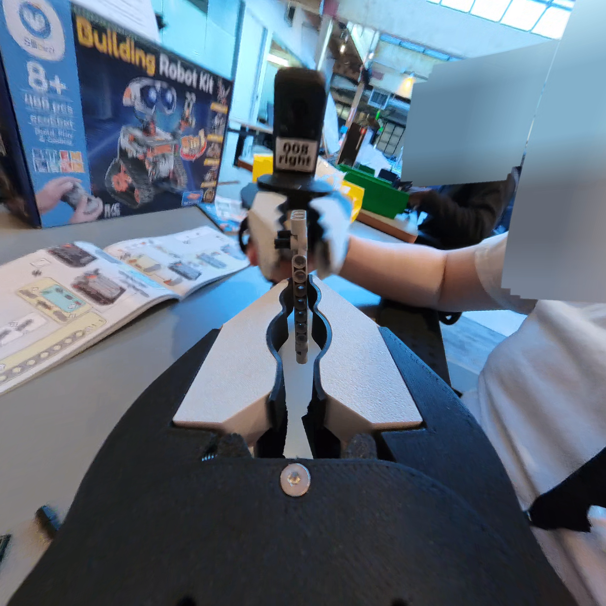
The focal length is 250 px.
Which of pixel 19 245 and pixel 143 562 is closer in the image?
pixel 143 562

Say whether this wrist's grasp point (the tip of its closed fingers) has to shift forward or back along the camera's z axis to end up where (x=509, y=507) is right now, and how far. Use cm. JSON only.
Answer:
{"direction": "back", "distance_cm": 10.3}

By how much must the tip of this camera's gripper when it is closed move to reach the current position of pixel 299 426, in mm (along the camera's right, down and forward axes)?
(-3, 118, 61)

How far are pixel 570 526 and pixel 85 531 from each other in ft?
0.787

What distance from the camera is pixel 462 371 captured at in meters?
0.518

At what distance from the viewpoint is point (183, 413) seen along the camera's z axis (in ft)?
0.219

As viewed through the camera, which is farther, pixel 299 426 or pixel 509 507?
pixel 299 426

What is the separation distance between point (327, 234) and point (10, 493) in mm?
225

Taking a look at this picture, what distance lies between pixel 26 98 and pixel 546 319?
52.9 centimetres

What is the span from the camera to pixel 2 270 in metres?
0.230

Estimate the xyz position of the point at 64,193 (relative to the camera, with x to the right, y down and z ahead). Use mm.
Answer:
(-291, -134, 310)

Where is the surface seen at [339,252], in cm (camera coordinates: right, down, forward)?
(2.3, -3.2, 16.1)

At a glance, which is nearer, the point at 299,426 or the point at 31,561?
the point at 31,561

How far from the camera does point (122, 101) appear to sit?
0.315 m

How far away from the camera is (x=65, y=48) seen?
0.250m

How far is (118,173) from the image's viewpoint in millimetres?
353

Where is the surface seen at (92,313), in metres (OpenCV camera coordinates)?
(-0.185, 0.009, 0.222)

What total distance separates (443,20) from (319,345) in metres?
7.195

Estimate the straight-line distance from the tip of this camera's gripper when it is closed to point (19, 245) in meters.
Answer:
0.333

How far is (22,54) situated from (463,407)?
420mm

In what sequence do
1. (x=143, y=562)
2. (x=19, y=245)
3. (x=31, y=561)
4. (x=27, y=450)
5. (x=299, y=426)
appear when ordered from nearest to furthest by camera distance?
(x=143, y=562), (x=31, y=561), (x=27, y=450), (x=299, y=426), (x=19, y=245)

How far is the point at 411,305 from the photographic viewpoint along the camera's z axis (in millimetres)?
416

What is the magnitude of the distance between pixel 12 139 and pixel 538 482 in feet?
1.774

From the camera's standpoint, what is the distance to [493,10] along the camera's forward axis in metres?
4.514

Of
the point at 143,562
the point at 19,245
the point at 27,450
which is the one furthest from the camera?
the point at 19,245

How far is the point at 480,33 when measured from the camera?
4.465m

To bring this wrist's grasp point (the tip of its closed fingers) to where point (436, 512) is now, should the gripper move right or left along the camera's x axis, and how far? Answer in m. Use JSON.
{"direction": "right", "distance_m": 0.025}
